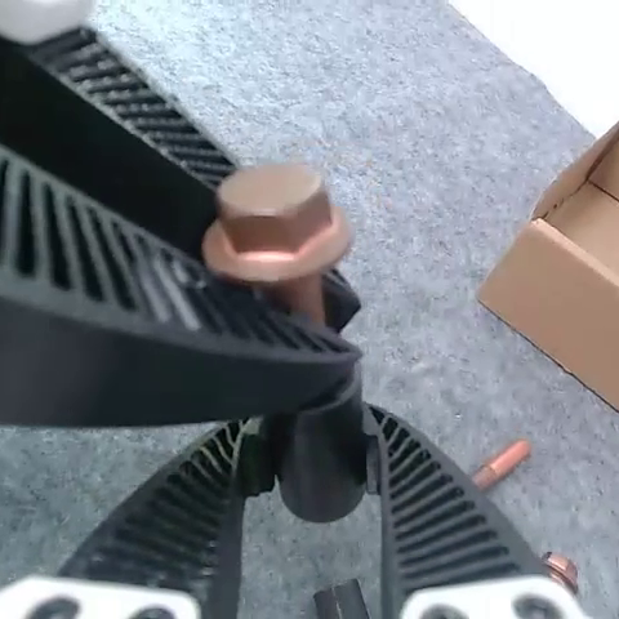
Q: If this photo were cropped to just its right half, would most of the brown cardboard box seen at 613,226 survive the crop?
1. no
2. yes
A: 2.
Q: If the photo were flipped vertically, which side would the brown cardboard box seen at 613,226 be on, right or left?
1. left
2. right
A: 2.
